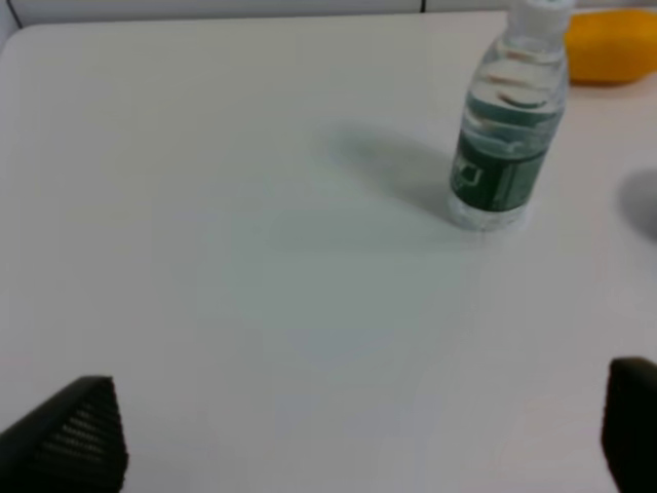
Along the viewing direction, how far away is the point at <504, 271>?

about 41.6 cm

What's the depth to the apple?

can't see any apple

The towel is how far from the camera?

not in the image

Where in the image can you see the bottle?

<509, 122>

closest to cam between the point at <451, 361> and the point at <604, 107>?

the point at <451, 361>

